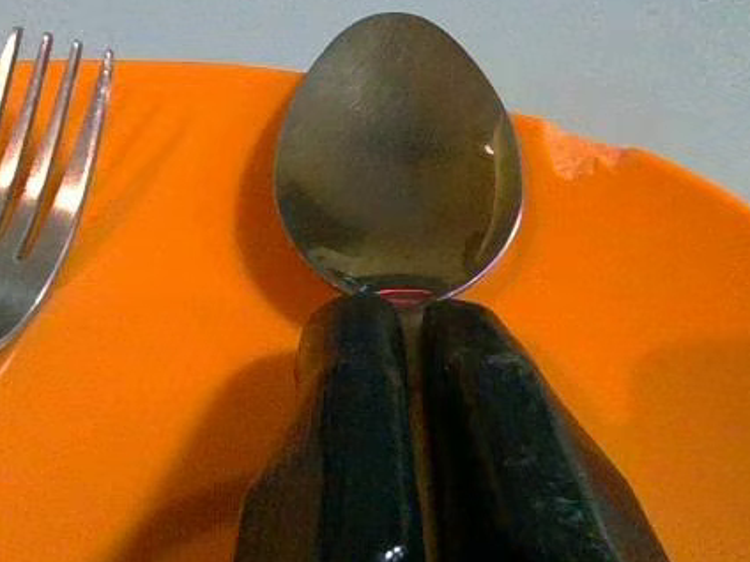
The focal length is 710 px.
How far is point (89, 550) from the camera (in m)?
0.097
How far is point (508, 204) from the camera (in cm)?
11.5
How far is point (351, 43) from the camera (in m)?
0.122
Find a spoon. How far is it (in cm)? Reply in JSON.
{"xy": [398, 152], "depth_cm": 11.6}
